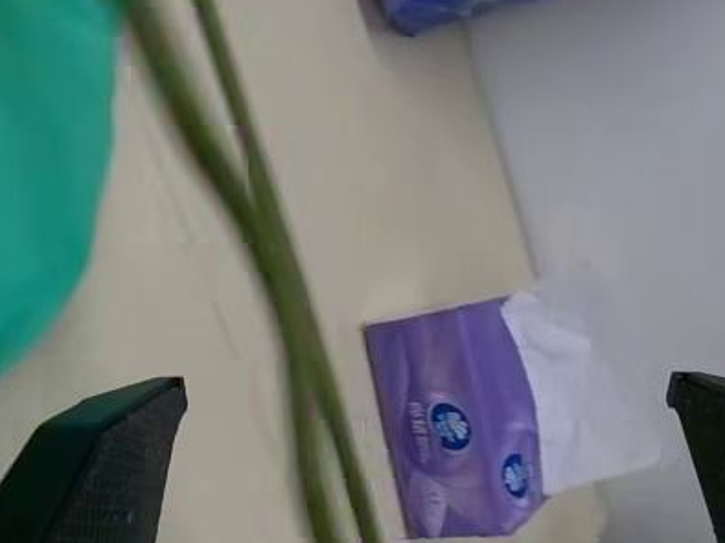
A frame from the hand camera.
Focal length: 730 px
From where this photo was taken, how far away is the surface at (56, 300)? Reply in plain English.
Looking through the camera, the surface at (56, 300) is about 0.205 m away.
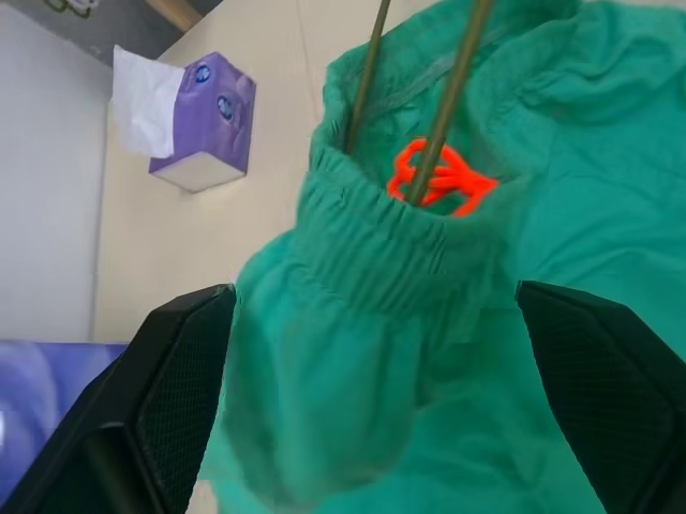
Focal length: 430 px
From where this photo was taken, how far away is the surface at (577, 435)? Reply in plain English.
Looking through the camera, the surface at (577, 435) is about 0.080 m away.
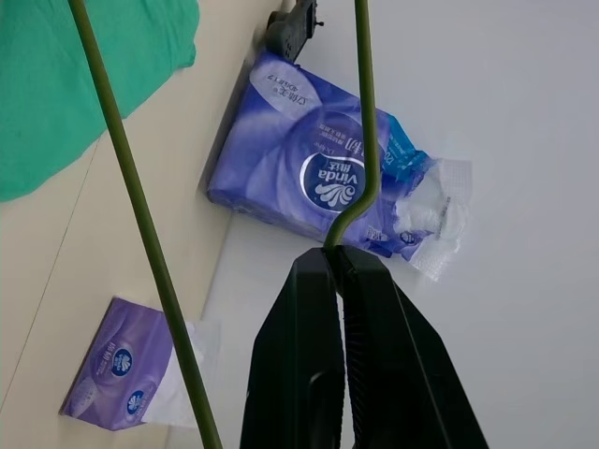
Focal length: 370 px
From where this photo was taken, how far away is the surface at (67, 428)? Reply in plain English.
Looking through the camera, the surface at (67, 428) is about 0.384 m away.
